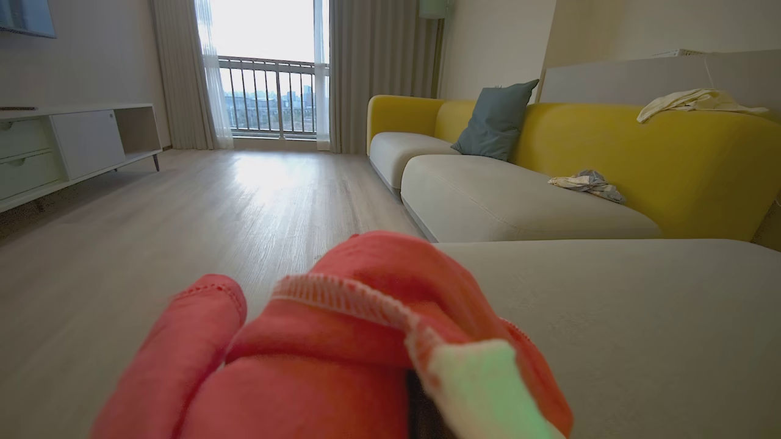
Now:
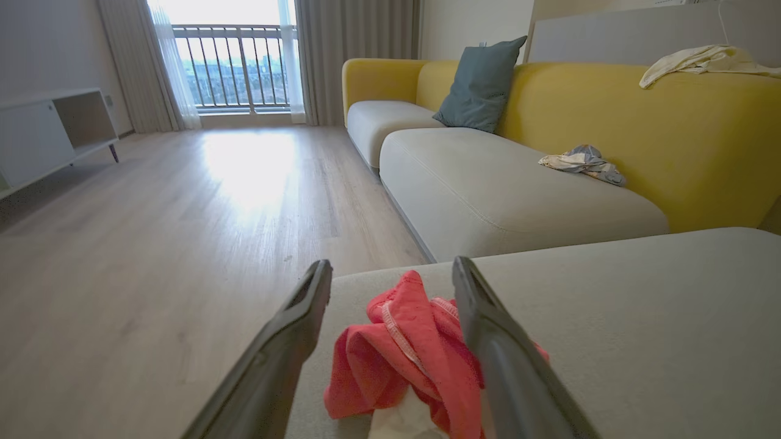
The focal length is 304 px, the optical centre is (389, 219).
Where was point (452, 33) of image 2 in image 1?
[470, 77]
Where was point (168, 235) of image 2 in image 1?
[208, 232]
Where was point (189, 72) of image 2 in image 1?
[228, 98]
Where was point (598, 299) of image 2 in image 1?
[596, 267]
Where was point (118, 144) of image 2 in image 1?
[160, 156]
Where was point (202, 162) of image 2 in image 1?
[236, 176]
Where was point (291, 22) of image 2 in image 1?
[325, 61]
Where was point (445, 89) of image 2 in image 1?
[463, 124]
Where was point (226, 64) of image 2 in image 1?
[262, 94]
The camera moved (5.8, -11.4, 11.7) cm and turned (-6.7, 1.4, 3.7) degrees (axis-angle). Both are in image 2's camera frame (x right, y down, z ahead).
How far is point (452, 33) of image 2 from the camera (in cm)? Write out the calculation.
In image 1: (470, 77)
Lens distortion: small
Corrected for the turn = (470, 77) rotated by (6.7, -1.4, -3.7) degrees = (456, 27)
Disparity in y = 27 - 33 = -6 px, too small to triangulate
Depth by eye ≈ 265.4 cm
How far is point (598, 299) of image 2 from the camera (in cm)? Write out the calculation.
In image 1: (596, 267)
Lens distortion: small
Corrected for the turn = (596, 267) rotated by (6.7, -1.4, -3.7) degrees = (585, 218)
Disparity in y = 218 - 299 = -81 px
Pixels from centre = 218 - 219 = -1 px
Depth = (focal length × move down - pixels from centre × move ahead) / disparity = (304 × (-11.4) - (-1) × 11.7) / (-81) = (-3465.6 - (-11.7)) / (-81) = -3453.9 / (-81) = 42.6 cm
